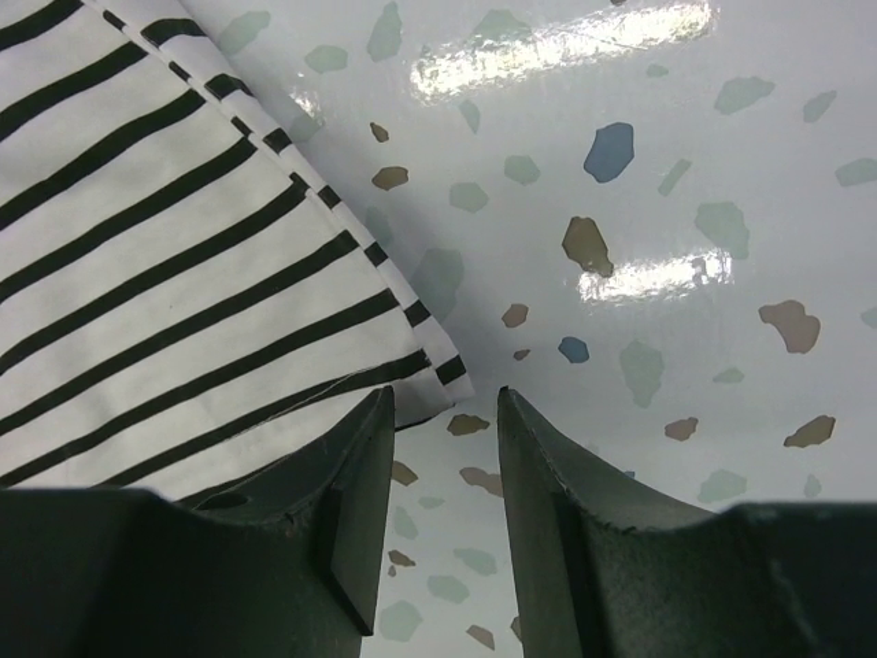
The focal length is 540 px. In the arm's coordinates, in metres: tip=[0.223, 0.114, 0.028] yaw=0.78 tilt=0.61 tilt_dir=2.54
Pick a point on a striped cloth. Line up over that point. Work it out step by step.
Striped cloth: pixel (202, 309)
Going straight down, the gripper lands at: (451, 383)
Offset right in the picture ≈ -0.081 m
Offset up in the picture ≈ 0.020 m
Picture right, in the arm's axes = (cos(yaw), sin(yaw)) = (cos(0.78), sin(0.78)) = (0.711, 0.703)
Picture up, in the arm's axes = (-sin(yaw), cos(yaw)) = (-0.703, 0.711)
Move = offset right * picture right + offset up * picture up = -0.081 * (0.711, 0.703) + 0.020 * (-0.703, 0.711) = (-0.072, -0.043) m
Target = tip + move = (0.223, 0.114) + (-0.072, -0.043) = (0.151, 0.071) m
Length of the move = sqrt((-0.072)^2 + (-0.043)^2) = 0.084 m
Lined up to begin with (within 0.02 m)? 0.084 >= 0.02, so no
